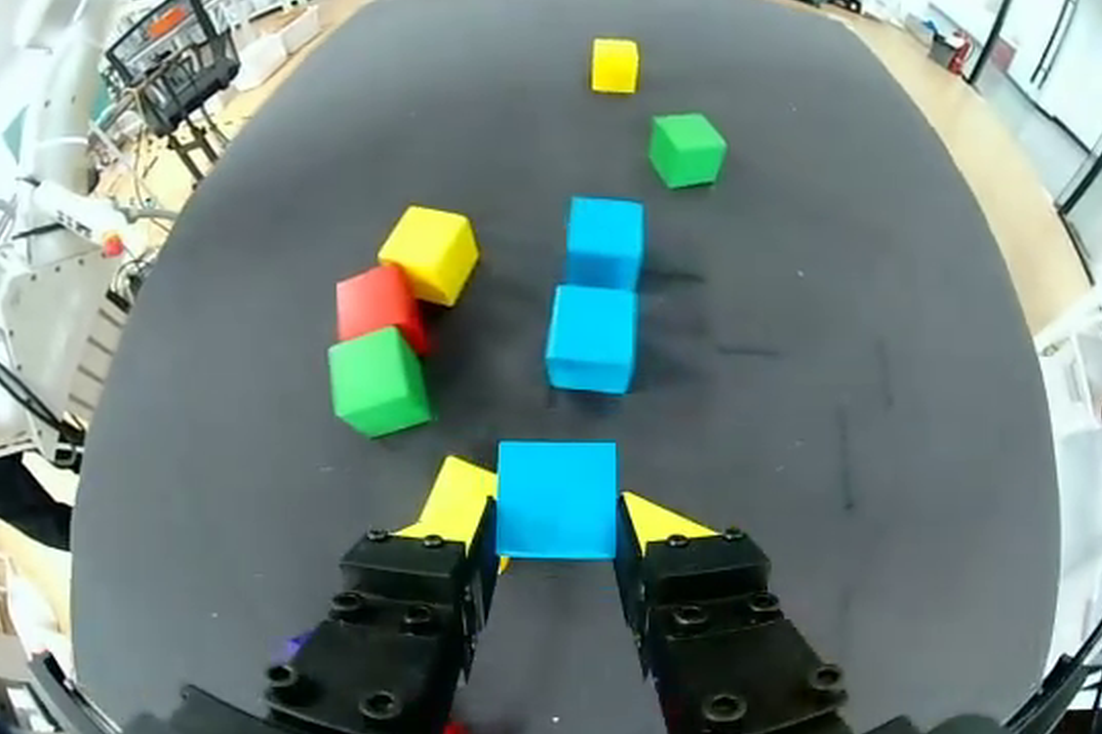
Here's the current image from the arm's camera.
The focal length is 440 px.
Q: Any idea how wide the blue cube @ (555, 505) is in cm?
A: Approx. 2.9 cm
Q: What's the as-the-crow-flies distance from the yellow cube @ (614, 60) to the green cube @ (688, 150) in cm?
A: Approx. 10.9 cm
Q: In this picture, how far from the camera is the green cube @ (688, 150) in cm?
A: Approx. 20.3 cm
